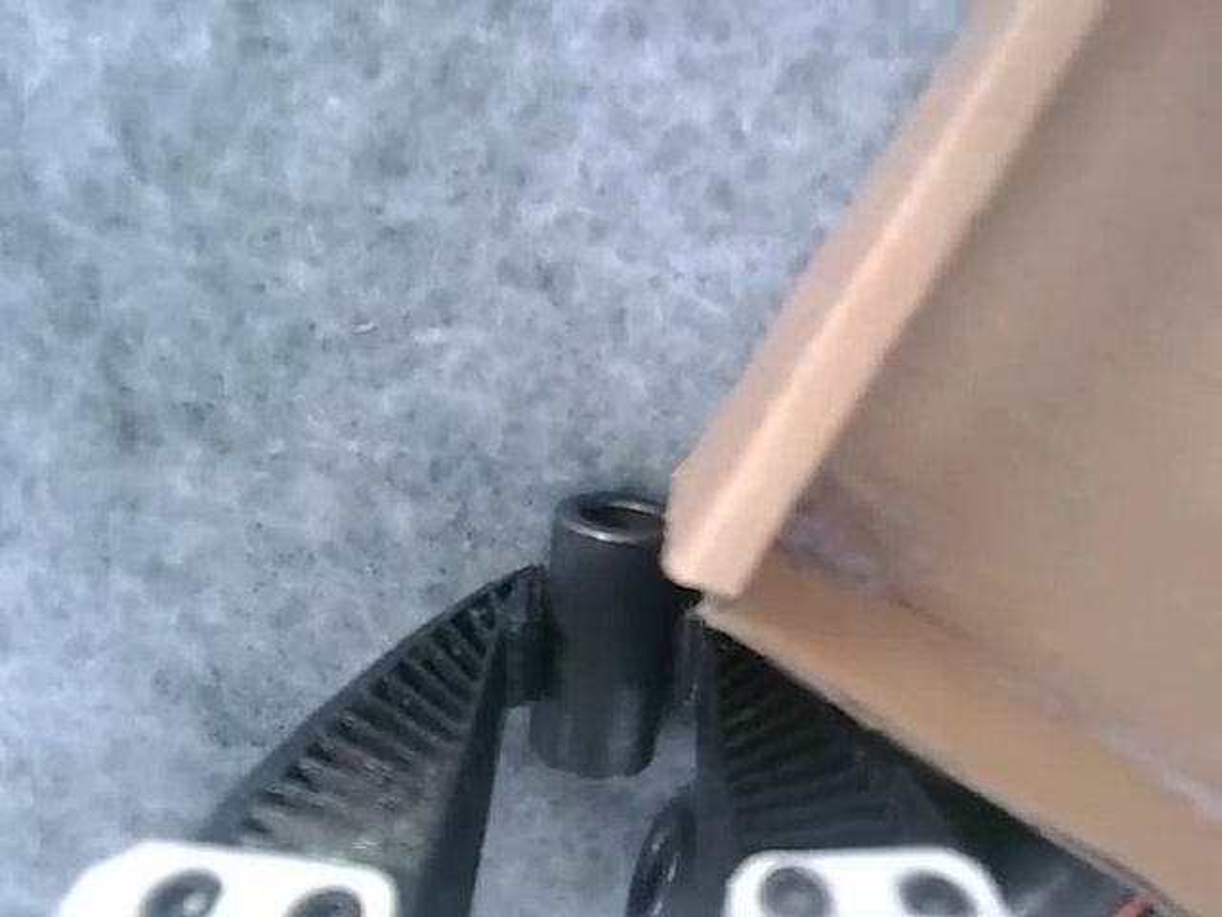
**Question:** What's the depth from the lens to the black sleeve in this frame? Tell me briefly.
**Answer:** 12.4 cm.

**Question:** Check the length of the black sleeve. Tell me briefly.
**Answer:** It's 4.3 cm long.

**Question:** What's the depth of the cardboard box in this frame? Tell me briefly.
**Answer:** 13.4 cm from the camera.

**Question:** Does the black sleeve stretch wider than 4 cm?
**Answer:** No.

